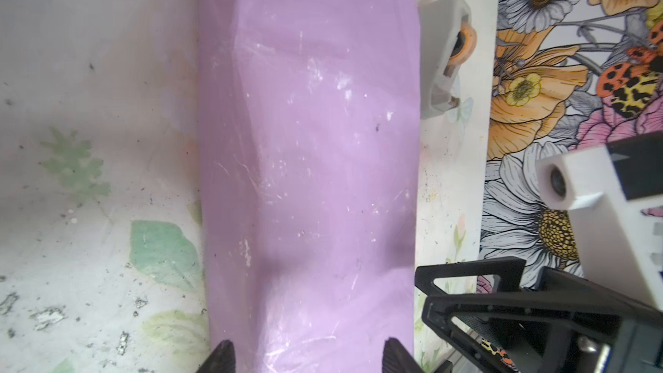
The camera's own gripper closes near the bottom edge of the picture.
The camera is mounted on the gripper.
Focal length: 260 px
To be level with the grey tape dispenser at pixel (444, 56), the gripper must still advance 273 millimetres.
The up/down offset of the grey tape dispenser at pixel (444, 56) from the tool axis, in the tool frame, is 102 millimetres up.
With respect to the fingers, the grey tape dispenser at pixel (444, 56) is located on the right.
